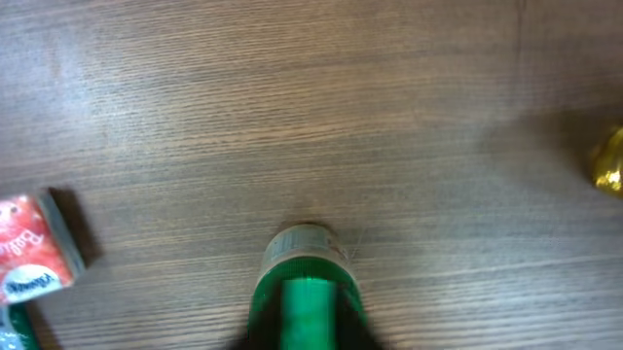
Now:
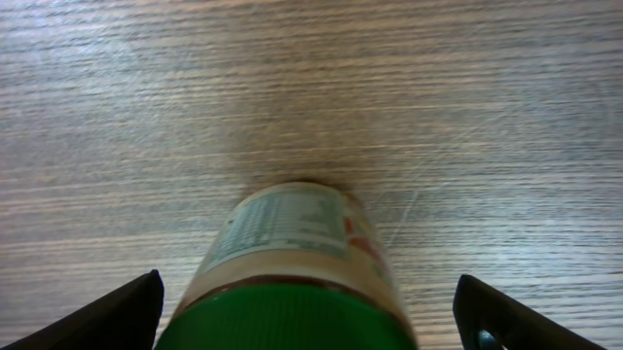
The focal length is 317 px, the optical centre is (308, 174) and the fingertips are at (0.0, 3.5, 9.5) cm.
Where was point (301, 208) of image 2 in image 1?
[308, 234]
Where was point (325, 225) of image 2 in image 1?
[319, 240]
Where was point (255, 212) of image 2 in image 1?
[287, 237]
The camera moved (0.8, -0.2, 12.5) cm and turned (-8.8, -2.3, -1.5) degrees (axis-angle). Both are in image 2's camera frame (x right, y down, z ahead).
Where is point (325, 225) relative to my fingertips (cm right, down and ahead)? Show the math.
In image 1: (319, 240)
Lens distortion: small
Without the rotation = (319, 240) rotated by (8.8, 2.3, 1.5) degrees = (330, 191)
Parallax in y = 191 − 225 = -34 px
Pixels from centre = 191 − 174 = 17 px
Depth = (focal length × move down − pixels from centre × move ahead) ÷ parallax = (317 × (-0.2) − 17 × 12.5) ÷ (-34) = (-63.4 − 212.5) ÷ (-34) = -275.9 ÷ (-34) = 8.1 cm
Right of the camera = (x − centre x) × depth ÷ focal length = (325 − 308) × 8.1 ÷ 317 = 0.4 cm
Down from the camera = (y − centre y) × depth ÷ focal length = (225 − 174) × 8.1 ÷ 317 = 1.3 cm
Offset = (right, down, depth) − fingertips = (0.4, 1.3, 8.1) − (0.0, 3.5, 9.5) = (0.4, -2.2, -1.4) cm
Would closing now pinch that exact spot? no
